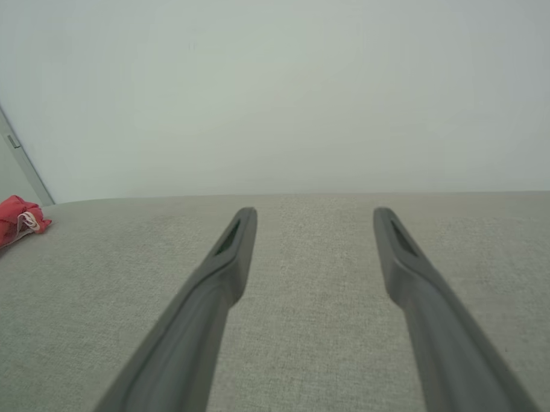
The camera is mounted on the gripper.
Could you estimate how far the spot at pixel <206, 69> is from the camera? Answer: 24.3 inches
Could you estimate how far the spot at pixel <431, 174> is from the camera? Answer: 22.5 inches
Could you estimate how far the spot at pixel <85, 271> is from the camera? Answer: 14.4 inches
Could you estimate how far the spot at pixel <56, 11> is from the camera? Answer: 25.8 inches
Could you estimate how far the spot at pixel <399, 42> is from the camera? Answer: 19.0 inches
